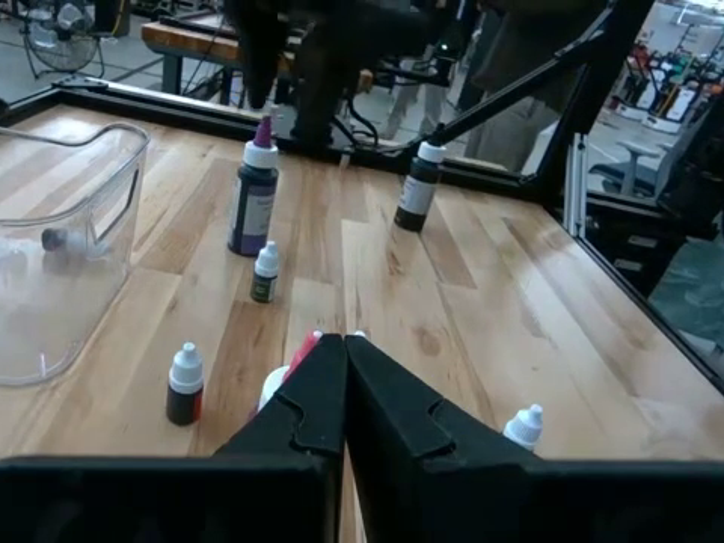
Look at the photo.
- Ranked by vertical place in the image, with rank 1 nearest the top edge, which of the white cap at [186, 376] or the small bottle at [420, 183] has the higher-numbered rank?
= the white cap
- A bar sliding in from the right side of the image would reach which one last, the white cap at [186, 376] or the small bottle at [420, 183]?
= the white cap
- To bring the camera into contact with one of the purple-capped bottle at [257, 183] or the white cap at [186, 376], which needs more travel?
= the purple-capped bottle
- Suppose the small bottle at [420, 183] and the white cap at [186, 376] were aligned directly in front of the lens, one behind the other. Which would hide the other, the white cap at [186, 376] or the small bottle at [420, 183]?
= the white cap
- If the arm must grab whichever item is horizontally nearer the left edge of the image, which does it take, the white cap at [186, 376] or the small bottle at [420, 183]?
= the white cap
